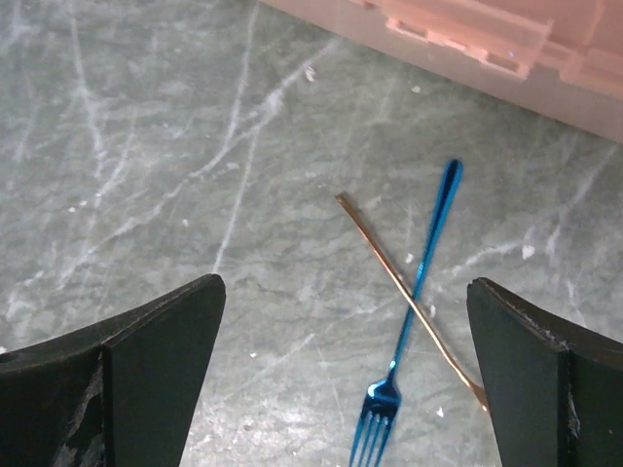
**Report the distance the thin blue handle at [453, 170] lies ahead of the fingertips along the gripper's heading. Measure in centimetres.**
Estimated 13.5 cm.

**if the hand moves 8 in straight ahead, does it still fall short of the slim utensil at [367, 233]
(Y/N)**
N

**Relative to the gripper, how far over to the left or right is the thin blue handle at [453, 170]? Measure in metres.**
My estimate is 0.067 m to the right.

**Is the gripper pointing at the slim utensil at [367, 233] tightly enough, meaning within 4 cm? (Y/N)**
N

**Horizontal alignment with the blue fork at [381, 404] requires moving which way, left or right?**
Going by the photo, right.

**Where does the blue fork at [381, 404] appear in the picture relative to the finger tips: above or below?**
In the picture, the blue fork at [381, 404] is below the finger tips.

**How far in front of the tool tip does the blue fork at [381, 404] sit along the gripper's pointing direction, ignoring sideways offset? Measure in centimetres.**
Roughly 1.3 cm.

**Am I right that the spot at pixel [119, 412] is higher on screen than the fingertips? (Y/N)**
N.

